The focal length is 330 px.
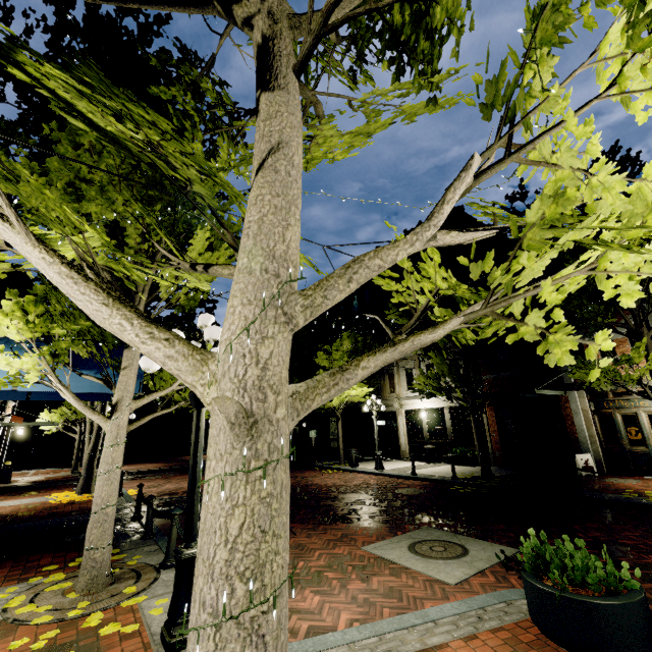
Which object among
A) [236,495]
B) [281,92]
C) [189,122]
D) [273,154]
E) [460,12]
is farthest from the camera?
[189,122]

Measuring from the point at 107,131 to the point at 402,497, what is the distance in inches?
457

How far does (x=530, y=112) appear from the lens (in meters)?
1.48

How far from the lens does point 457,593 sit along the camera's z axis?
14.8 feet

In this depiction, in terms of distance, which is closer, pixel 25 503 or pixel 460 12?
pixel 460 12

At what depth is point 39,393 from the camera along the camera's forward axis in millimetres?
7465

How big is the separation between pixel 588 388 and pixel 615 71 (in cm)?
1537

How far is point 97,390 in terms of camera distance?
21.4 feet

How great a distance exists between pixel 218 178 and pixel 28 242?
1.92m

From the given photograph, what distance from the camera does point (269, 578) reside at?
1033mm

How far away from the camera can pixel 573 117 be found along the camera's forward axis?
152 cm

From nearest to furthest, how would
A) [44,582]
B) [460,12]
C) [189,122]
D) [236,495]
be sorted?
[236,495]
[460,12]
[189,122]
[44,582]

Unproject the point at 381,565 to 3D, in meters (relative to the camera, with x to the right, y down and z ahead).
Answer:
(0.94, 4.04, 5.49)

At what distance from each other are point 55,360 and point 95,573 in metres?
3.14

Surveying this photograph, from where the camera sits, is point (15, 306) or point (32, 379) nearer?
point (15, 306)

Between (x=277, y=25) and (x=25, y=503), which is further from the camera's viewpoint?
(x=25, y=503)

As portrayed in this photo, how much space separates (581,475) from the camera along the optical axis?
12.6 metres

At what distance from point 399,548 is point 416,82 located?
23.5ft

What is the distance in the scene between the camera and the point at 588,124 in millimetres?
1530

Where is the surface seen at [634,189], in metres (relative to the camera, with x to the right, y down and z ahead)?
(1.52, -0.67, 1.61)

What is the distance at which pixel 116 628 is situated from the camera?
3738 mm

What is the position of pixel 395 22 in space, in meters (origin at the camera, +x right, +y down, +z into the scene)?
(0.48, -2.09, 2.25)

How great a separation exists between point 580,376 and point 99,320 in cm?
1230
